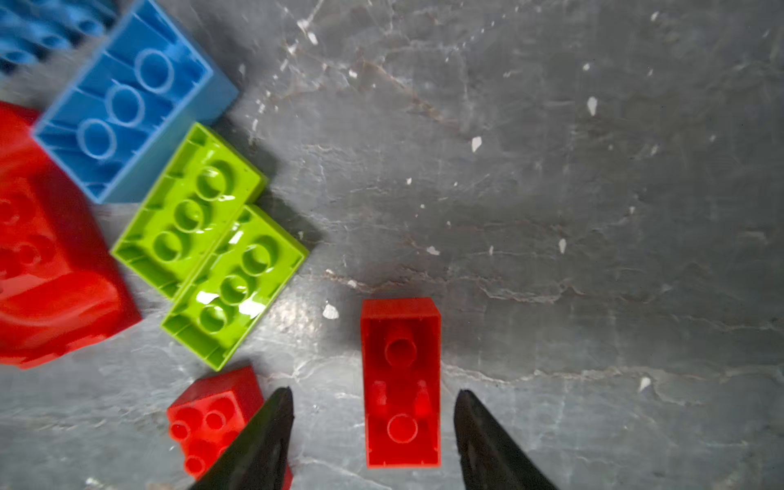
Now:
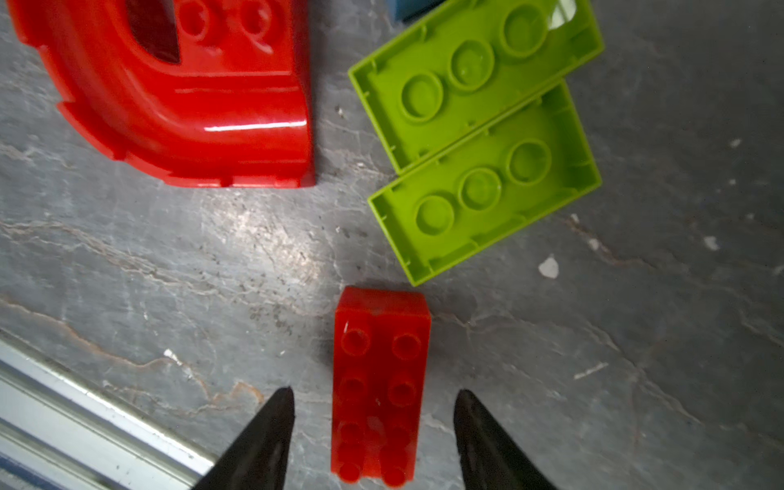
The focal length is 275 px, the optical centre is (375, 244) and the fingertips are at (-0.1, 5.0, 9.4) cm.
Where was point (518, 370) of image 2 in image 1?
[348, 395]
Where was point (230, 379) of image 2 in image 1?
[142, 483]
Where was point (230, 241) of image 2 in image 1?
[101, 380]
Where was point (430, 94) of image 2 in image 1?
[175, 240]
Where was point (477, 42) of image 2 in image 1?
[184, 201]
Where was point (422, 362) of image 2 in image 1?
[232, 428]
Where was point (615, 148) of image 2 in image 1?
[330, 216]
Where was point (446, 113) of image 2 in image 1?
[192, 247]
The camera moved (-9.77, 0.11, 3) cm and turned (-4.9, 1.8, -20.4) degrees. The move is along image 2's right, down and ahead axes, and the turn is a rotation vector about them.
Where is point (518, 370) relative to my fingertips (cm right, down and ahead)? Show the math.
In image 1: (348, 395)
Lens distortion: small
Without the rotation = (348, 395) rotated by (4.9, -1.8, 20.4) degrees = (295, 348)
Disparity in x = 295 - 518 = -223 px
Pixels from centre = 295 - 375 = -80 px
Depth = (focal length * move right - pixels from centre * move ahead) / disparity = (275 * (-9.77) - (-80) * 3) / (-223) = (-2686.75 - (-240)) / (-223) = -2446.75 / (-223) = 11.0 cm
Right of the camera ≈ 5.8 cm
Down from the camera ≈ 4.8 cm
Offset = (right, down, depth) - fingertips = (5.8, 4.8, 11.0) - (-0.1, 5.0, 9.4) = (5.9, -0.2, 1.6) cm
Between the fingers? no
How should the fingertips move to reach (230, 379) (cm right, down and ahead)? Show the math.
In image 1: (142, 483)
Lens distortion: small
Without the rotation = (142, 483) rotated by (4.9, -1.8, 20.4) degrees = (76, 359)
Disparity in x = 76 - 230 = -154 px
Pixels from centre = 76 - 375 = -299 px
Depth = (focal length * move right - pixels from centre * move ahead) / disparity = (275 * (-9.77) - (-299) * 3) / (-154) = (-2686.75 - (-897)) / (-154) = -1789.75 / (-154) = 11.6 cm
Right of the camera ≈ -6.1 cm
Down from the camera ≈ 5.3 cm
Offset = (right, down, depth) - fingertips = (-6.1, 5.3, 11.6) - (-0.1, 5.0, 9.4) = (-6.0, 0.3, 2.2) cm
Between the fingers? no
